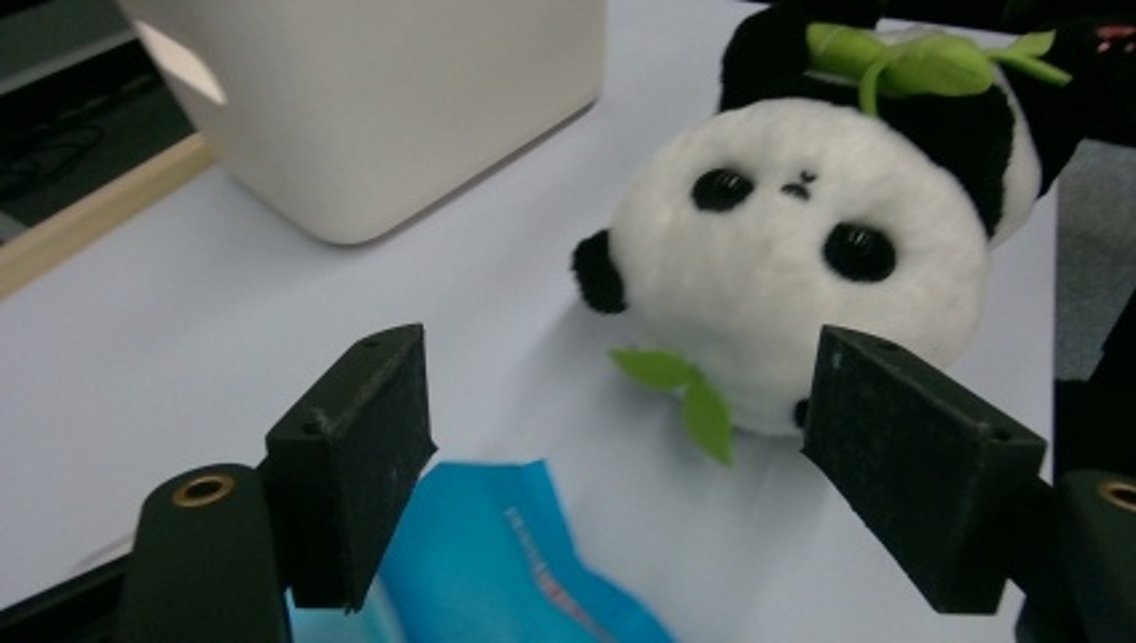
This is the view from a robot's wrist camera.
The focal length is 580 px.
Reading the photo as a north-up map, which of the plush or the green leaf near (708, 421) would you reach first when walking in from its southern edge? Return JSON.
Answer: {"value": "the green leaf"}
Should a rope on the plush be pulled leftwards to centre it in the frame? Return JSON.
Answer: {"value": "yes"}
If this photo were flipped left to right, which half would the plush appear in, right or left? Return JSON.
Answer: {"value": "left"}
